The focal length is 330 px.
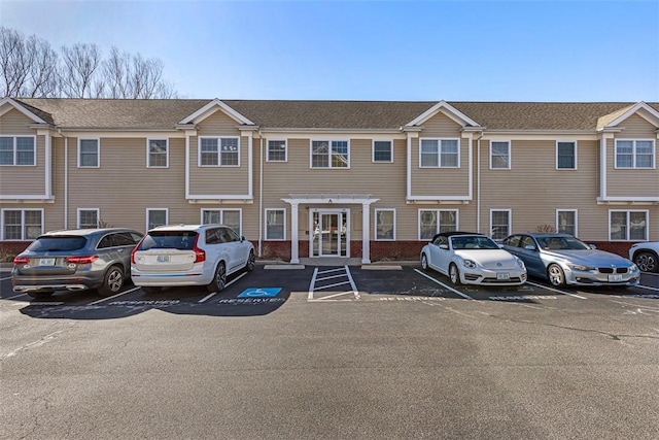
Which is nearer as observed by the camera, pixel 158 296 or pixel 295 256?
pixel 158 296

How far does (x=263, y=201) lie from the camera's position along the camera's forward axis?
15.5 meters

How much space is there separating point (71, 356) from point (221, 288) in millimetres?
4247

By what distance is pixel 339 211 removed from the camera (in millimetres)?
15477

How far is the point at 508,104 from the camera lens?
1866 centimetres

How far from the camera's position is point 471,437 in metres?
2.82

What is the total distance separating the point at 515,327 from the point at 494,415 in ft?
10.1

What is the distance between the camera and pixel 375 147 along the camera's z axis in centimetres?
1568

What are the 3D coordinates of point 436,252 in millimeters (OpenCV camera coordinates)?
(3577, 1106, 11047)

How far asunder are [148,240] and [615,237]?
19487 millimetres

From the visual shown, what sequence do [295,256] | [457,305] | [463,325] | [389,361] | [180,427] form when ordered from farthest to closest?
[295,256]
[457,305]
[463,325]
[389,361]
[180,427]

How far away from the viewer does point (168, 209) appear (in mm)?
15367

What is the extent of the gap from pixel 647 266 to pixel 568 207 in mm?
4551

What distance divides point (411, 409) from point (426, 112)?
1411 cm

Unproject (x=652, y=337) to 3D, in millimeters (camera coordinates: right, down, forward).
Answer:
(5141, 1870, 5242)

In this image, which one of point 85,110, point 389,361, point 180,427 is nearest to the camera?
point 180,427

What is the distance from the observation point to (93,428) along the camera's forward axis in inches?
118

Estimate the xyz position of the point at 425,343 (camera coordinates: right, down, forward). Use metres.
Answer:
(1.46, 1.87, 4.98)

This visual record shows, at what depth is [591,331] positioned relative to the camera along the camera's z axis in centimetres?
550

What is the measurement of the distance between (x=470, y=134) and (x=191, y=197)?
13.1 metres

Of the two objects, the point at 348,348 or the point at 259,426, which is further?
the point at 348,348

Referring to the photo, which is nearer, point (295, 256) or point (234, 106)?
point (295, 256)

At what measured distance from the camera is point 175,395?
140 inches
